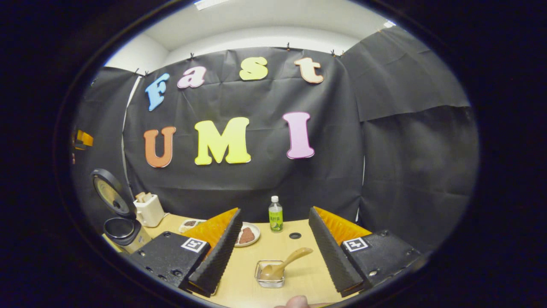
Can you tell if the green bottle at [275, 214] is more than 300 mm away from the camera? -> Yes
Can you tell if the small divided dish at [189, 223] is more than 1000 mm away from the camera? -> No
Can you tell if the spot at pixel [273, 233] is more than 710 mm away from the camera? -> No
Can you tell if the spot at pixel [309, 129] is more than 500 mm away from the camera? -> Yes
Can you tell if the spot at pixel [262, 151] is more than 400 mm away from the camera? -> Yes
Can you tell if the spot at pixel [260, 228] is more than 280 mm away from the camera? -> Yes
